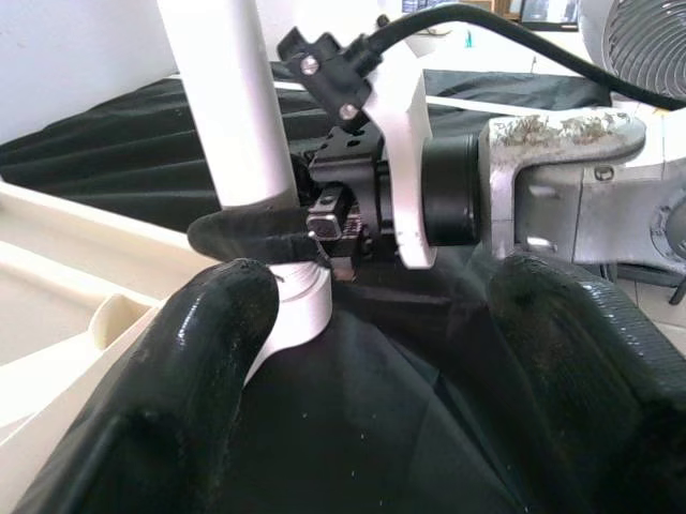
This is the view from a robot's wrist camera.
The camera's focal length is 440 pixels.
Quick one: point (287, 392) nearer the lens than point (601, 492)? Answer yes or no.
No.
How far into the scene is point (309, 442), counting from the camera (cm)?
I'd say 22.3 centimeters.
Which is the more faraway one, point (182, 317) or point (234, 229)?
Point (234, 229) is farther.
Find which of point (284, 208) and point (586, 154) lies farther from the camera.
Point (284, 208) lies farther out.
